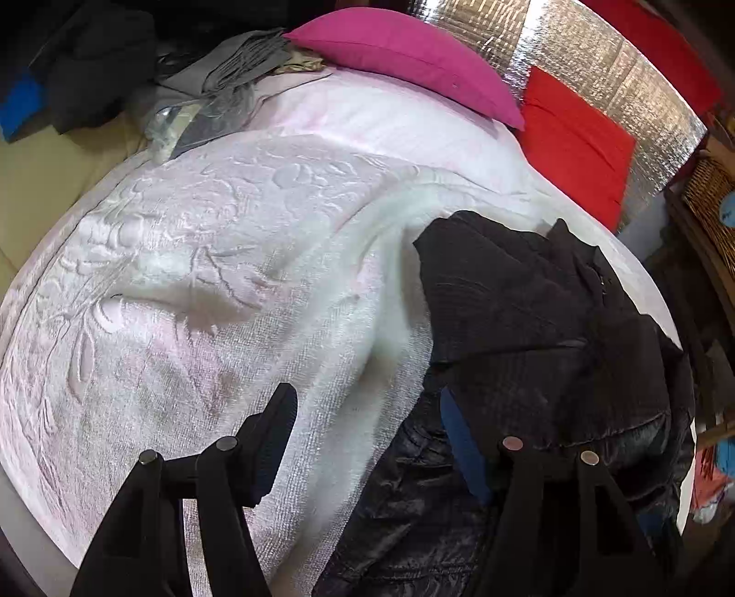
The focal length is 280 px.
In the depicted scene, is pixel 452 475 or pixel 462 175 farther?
pixel 462 175

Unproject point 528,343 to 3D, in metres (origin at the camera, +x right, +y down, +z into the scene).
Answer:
(0.105, 0.018, 0.161)

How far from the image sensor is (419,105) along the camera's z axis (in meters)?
0.34

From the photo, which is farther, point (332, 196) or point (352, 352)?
point (332, 196)

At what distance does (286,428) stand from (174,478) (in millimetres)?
47

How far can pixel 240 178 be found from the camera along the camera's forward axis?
260 millimetres

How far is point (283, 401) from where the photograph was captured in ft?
0.33

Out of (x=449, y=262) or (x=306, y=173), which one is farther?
(x=306, y=173)

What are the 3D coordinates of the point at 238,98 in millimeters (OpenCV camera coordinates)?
(-192, -327, 298)

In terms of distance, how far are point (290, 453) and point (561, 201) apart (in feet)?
1.97

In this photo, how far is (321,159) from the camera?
0.31m

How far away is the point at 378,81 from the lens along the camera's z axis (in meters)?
0.34

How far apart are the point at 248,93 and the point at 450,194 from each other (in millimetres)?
347

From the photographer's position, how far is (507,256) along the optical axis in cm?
22.7

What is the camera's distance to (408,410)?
6.65 inches

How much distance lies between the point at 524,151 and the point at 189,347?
715 millimetres

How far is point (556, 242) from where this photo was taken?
28.7 cm

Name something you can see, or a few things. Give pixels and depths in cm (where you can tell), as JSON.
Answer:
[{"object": "pale pink embossed blanket", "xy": [193, 256], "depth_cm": 19.5}, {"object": "red cushion", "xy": [573, 142], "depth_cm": 47.4}, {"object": "black jacket", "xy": [542, 321], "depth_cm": 17.8}, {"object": "silver foil-like sheet", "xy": [592, 69]}, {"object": "magenta pillow", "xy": [408, 60]}]
